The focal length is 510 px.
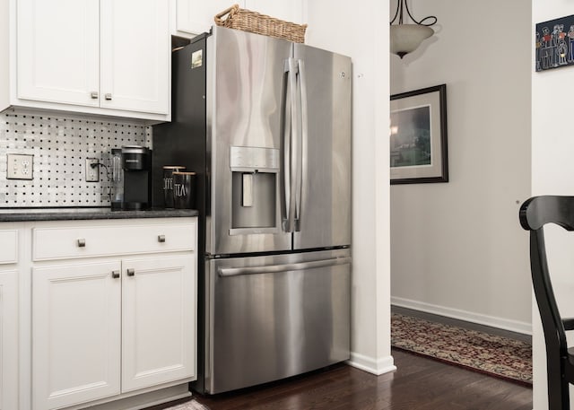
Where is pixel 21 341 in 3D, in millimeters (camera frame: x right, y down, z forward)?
(-1053, 540, 2010)

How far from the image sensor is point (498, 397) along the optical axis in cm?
250

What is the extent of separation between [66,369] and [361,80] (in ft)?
6.99

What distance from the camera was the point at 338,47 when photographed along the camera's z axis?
121 inches

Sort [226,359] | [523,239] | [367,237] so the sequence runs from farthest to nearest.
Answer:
[523,239], [367,237], [226,359]

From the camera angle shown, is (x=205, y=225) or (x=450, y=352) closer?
(x=205, y=225)

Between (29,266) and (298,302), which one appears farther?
(298,302)

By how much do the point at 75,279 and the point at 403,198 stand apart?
3.03 metres

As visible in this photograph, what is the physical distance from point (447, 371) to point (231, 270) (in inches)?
54.7

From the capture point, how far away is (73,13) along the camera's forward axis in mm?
2369

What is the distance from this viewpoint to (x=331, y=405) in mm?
2398

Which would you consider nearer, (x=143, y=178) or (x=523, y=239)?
(x=143, y=178)

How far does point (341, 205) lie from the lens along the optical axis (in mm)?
2930

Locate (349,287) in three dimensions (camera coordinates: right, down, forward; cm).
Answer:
(37, 49, 299)

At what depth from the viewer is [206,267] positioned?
246 centimetres

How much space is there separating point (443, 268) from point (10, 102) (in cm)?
329

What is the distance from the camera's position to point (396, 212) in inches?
178

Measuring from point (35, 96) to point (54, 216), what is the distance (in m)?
0.62

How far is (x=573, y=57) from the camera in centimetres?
201

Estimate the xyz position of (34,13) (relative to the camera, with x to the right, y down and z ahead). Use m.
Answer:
(-1.13, -0.85, 2.27)

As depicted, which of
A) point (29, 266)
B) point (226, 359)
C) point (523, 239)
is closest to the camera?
point (29, 266)

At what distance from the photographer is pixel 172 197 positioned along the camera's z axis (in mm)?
2574

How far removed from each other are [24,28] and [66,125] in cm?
56
